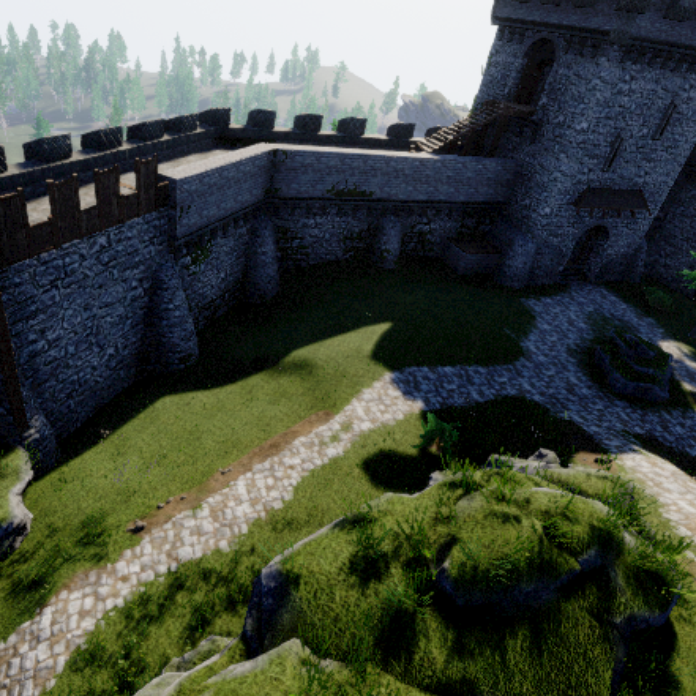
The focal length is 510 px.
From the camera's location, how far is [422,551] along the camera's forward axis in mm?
10132

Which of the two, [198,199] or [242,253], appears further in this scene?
[242,253]

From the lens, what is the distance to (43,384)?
1738 cm

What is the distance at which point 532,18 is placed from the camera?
102ft

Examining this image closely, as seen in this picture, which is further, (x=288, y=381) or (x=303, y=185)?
(x=303, y=185)

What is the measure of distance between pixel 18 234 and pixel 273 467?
1091cm

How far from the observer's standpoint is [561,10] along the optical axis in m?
29.3

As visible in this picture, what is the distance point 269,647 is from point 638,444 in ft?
54.5

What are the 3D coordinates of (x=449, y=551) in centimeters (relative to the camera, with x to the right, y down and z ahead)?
(184, 383, 987)

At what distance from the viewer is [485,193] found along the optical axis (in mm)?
33473

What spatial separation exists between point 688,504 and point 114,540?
16247 millimetres

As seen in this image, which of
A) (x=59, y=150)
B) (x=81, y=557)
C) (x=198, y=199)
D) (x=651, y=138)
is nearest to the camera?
(x=81, y=557)

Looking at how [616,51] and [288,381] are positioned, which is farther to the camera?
[616,51]

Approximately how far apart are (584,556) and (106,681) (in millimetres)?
10349

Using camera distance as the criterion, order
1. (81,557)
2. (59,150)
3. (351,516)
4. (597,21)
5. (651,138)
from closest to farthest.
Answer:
(351,516) < (81,557) < (59,150) < (597,21) < (651,138)

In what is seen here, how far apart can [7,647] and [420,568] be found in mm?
10017

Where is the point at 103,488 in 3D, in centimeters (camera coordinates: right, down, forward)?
(-816, 466, 1607)

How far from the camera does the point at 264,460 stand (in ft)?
57.3

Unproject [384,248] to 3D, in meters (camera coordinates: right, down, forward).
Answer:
(2.13, -6.30, 32.16)

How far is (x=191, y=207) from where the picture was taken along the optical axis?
836 inches

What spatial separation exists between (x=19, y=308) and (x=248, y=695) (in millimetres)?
13570

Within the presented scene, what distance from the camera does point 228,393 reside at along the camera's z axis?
22448 millimetres

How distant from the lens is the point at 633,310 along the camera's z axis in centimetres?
3410
